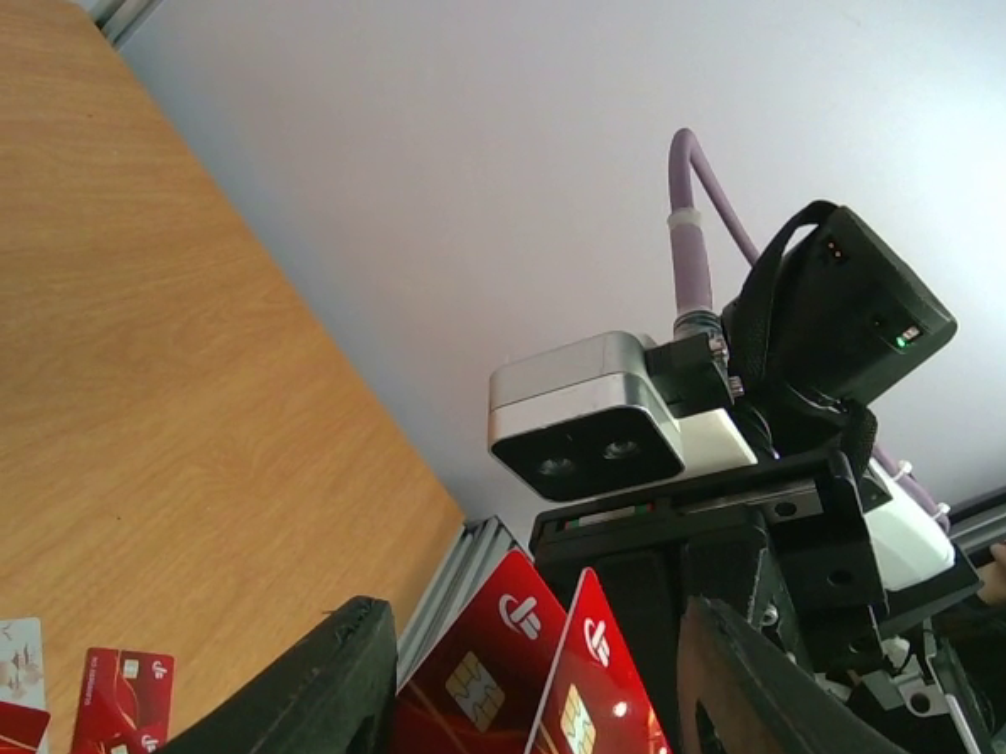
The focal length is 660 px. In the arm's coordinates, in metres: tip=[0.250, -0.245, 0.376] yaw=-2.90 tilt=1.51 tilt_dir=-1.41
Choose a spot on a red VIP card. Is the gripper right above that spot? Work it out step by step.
Red VIP card: pixel (468, 704)
Going straight down, the gripper lands at: (537, 633)
Error right in the picture: about 0.000 m
Error up in the picture: about -0.006 m
Picture right, in the arm's axes = (cos(yaw), sin(yaw)) = (cos(-2.90), sin(-2.90)) = (-0.971, -0.239)
Picture up, in the arm's axes = (-sin(yaw), cos(yaw)) = (0.239, -0.971)
Move = error right * picture right + error up * picture up = 0.000 * (-0.971, -0.239) + (-0.006) * (0.239, -0.971) = (-0.001, 0.006) m
New position = tip + move = (0.250, -0.245) + (-0.001, 0.006) = (0.249, -0.239) m
Distance to move = sqrt((-0.001)^2 + 0.006^2) = 0.006 m
Lined up (within 0.02 m)? 0.006 < 0.02, so yes
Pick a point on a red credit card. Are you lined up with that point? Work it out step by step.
Red credit card: pixel (124, 709)
Going straight down, the gripper lands at: (537, 633)
Error right in the picture: about 0.071 m (measured in the arm's xy plane; from this camera angle, the point appears left of the landing spot)
Error up in the picture: about 0.168 m (measured in the arm's xy plane; from this camera angle, the point appears below the landing spot)
Picture right, in the arm's axes = (cos(yaw), sin(yaw)) = (cos(-2.90), sin(-2.90)) = (-0.971, -0.239)
Picture up, in the arm's axes = (-sin(yaw), cos(yaw)) = (0.239, -0.971)
Move = error right * picture right + error up * picture up = 0.071 * (-0.971, -0.239) + 0.168 * (0.239, -0.971) = (-0.029, -0.180) m
New position = tip + move = (0.250, -0.245) + (-0.029, -0.180) = (0.221, -0.425) m
Distance to move = sqrt((-0.029)^2 + (-0.180)^2) = 0.182 m
Lined up (within 0.02 m)? 0.182 >= 0.02, so no
